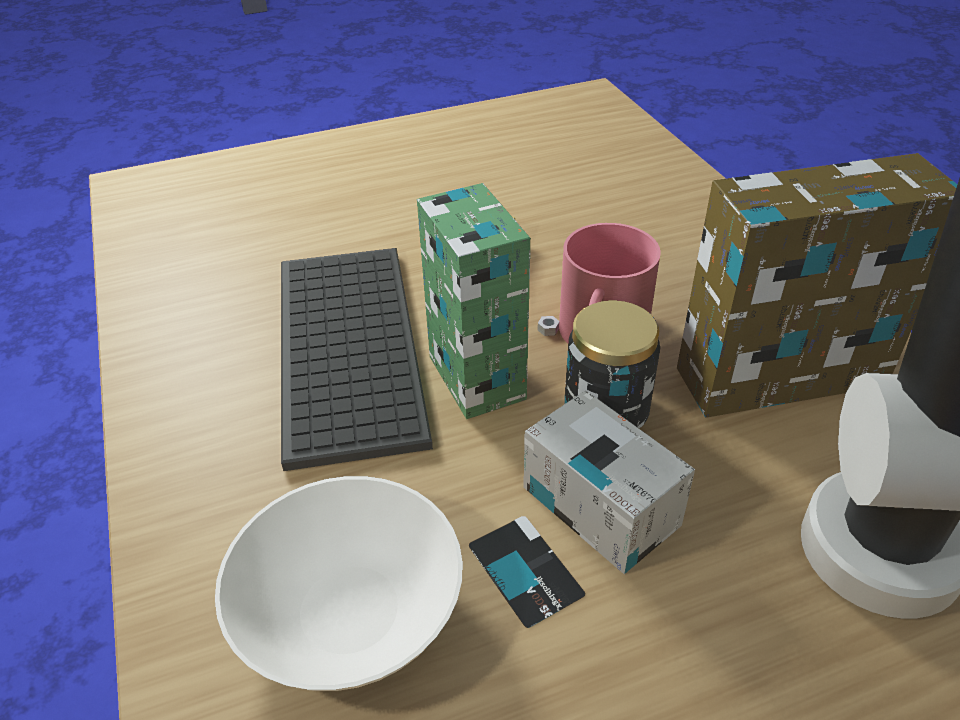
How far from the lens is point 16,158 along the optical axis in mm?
2535

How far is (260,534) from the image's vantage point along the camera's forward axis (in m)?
0.614

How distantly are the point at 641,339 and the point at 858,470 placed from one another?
0.194 metres

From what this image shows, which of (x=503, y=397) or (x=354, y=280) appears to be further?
(x=354, y=280)

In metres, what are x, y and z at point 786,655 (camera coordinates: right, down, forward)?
(0.215, 0.207, 0.578)

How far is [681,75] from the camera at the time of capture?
2.883 meters

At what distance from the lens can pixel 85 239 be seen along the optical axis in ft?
7.201

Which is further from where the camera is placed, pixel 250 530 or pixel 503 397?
pixel 503 397

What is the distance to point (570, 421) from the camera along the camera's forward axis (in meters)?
0.651

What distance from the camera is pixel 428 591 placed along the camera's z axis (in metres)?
0.603

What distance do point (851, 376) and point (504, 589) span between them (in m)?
0.381

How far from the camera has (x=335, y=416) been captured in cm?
73.6

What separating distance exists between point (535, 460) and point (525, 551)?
71 mm

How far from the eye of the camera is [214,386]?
2.599 ft

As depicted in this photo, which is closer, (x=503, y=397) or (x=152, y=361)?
(x=503, y=397)

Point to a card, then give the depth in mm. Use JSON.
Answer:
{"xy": [526, 571], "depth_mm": 632}

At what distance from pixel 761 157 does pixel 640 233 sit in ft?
6.043

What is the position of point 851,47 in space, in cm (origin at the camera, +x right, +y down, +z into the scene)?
(136.9, -115.2, 303.4)

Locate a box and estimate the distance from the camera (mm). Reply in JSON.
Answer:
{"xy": [476, 297], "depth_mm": 664}
